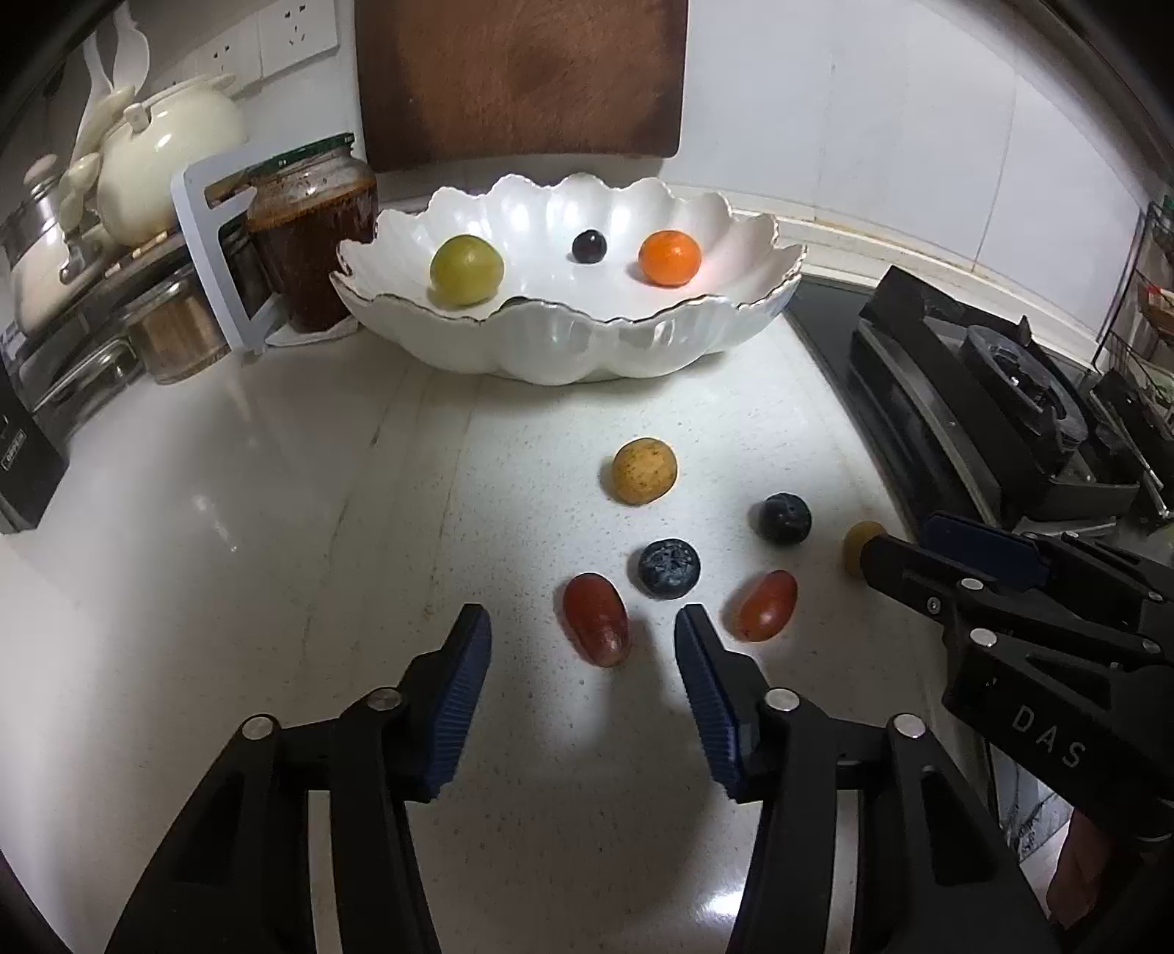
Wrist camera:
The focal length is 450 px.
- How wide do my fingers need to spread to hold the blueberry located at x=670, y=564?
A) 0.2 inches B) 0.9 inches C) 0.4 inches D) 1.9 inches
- B
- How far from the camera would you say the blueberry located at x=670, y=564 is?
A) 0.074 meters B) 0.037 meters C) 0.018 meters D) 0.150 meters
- D
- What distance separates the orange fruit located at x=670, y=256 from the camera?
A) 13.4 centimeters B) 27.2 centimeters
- B
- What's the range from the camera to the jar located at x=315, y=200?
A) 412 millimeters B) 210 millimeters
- B
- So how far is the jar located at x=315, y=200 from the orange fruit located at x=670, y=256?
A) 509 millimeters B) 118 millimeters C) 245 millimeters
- C
